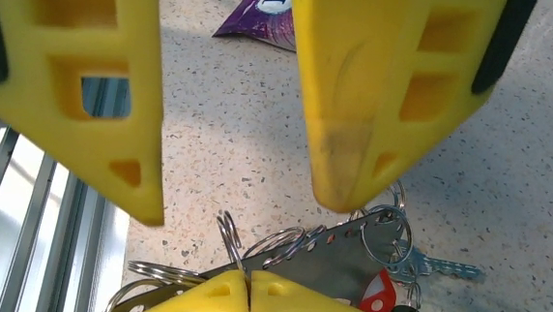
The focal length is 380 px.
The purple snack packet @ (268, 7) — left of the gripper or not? No
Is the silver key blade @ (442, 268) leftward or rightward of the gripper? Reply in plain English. The side of the gripper that the silver key blade @ (442, 268) is on is the right.
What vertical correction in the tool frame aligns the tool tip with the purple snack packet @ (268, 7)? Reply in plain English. In the eye-in-hand camera, the up/down gap between the gripper's aim and the purple snack packet @ (268, 7) is 4.1 cm up.
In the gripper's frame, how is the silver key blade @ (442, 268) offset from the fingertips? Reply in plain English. The fingertips will meet the silver key blade @ (442, 268) after a gripper-frame move of 10.4 cm right, 7.4 cm down and 8.5 cm forward.
